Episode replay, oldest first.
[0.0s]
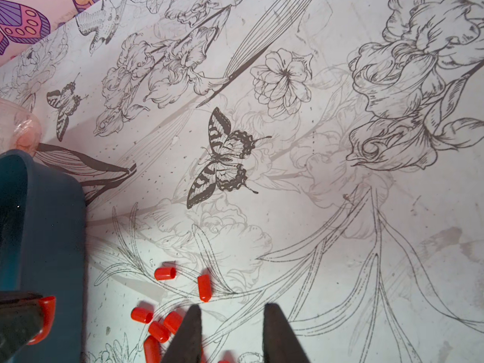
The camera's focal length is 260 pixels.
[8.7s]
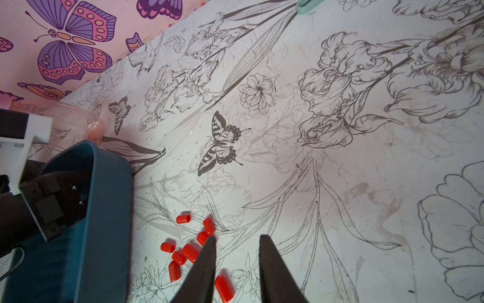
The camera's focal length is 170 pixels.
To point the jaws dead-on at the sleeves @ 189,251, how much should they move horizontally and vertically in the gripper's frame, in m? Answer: Left: 0.057 m and down: 0.103 m
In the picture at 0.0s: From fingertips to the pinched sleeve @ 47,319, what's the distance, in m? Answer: ~0.098 m
